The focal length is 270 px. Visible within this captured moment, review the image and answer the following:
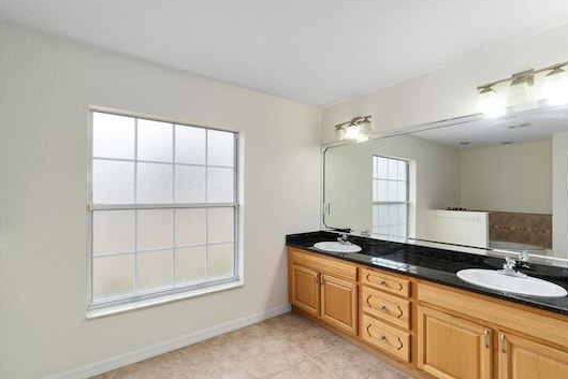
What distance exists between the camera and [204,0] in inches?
58.9

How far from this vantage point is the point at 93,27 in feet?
5.69

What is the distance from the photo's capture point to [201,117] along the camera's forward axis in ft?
8.02

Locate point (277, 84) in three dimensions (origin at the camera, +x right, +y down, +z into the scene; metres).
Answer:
(-0.06, -1.02, 2.62)

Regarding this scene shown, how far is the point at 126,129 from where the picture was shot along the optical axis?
2.17m

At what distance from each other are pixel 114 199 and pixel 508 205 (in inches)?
118

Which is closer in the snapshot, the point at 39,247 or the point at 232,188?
the point at 39,247

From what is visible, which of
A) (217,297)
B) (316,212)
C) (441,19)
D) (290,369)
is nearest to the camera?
(441,19)

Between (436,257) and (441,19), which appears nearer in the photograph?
(441,19)

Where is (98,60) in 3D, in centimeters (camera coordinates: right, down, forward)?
(-137, -95, 198)

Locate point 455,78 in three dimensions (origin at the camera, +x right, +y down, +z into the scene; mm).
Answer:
(1355, -870, 2144)

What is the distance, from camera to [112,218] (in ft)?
6.89

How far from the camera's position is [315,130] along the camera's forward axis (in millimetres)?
3274

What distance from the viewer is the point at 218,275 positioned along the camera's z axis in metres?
2.64

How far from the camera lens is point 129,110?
6.88ft

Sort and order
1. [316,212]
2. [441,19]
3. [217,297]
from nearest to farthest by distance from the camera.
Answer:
[441,19], [217,297], [316,212]

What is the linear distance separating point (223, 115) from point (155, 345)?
6.86 feet

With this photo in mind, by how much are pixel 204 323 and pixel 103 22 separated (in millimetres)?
2420

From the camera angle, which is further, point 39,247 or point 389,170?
point 389,170

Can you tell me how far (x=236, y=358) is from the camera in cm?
214

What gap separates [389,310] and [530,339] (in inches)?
32.1

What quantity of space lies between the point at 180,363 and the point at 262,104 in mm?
2456

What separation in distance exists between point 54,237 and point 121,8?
1.54 m
